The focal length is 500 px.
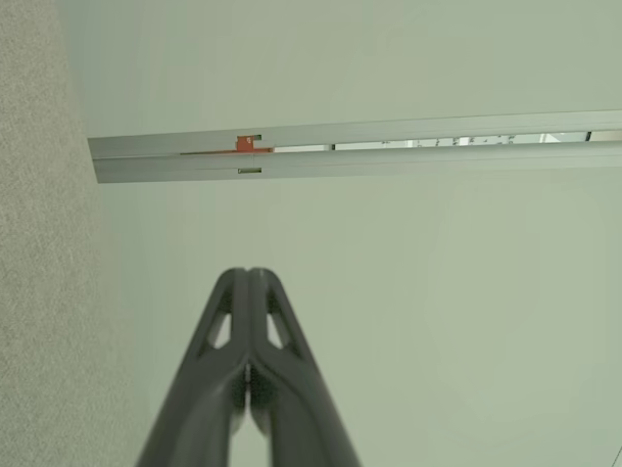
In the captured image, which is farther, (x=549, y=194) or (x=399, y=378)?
(x=399, y=378)

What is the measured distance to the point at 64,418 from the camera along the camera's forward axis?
12.08 inches

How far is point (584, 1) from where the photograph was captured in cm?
66.9

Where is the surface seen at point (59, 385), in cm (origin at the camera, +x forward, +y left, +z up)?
(30.3, 16.5, -10.0)

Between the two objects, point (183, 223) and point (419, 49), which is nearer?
point (419, 49)

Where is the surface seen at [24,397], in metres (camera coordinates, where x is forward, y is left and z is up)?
(0.255, 0.161, -0.092)

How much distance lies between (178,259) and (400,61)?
436 mm

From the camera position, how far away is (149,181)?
2.398ft

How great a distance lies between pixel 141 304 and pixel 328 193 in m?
0.366

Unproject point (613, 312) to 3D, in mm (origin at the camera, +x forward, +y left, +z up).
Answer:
(881, -488, -129)

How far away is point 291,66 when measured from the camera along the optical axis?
683 millimetres

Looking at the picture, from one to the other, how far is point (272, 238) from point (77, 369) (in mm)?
475

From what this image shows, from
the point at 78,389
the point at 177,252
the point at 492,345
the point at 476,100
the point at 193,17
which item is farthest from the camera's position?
the point at 492,345

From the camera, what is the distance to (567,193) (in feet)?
2.563

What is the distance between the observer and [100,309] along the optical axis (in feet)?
1.277

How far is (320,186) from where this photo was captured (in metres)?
0.755

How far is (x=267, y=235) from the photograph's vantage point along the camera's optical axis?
78.3 centimetres

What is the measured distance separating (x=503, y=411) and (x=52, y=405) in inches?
34.83

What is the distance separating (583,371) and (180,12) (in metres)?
0.886

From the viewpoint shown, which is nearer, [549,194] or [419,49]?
[419,49]

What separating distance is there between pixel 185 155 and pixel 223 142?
2.35 inches

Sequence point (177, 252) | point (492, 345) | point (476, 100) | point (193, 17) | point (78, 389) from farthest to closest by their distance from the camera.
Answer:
point (492, 345)
point (177, 252)
point (476, 100)
point (193, 17)
point (78, 389)

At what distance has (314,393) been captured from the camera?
7.5 cm
